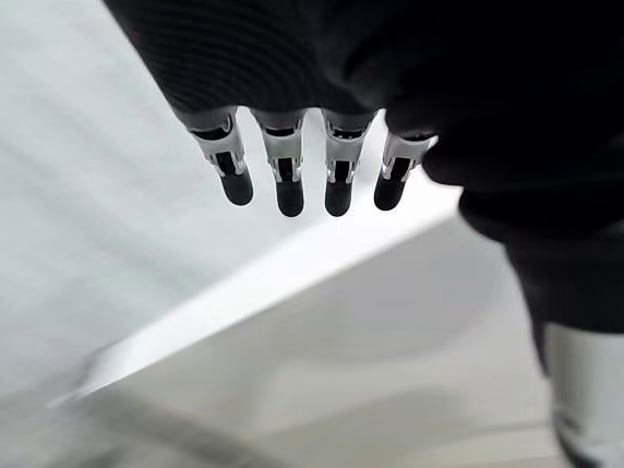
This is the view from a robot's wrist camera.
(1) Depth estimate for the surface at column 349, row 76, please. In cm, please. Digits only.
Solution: 6.7
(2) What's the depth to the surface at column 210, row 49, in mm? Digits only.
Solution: 83
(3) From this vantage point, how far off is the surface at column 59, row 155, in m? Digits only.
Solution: 0.606
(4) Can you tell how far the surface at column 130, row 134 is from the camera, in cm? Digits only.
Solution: 64.2
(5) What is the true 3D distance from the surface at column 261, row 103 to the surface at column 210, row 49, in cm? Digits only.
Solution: 1.9
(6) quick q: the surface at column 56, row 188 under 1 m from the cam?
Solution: Yes.
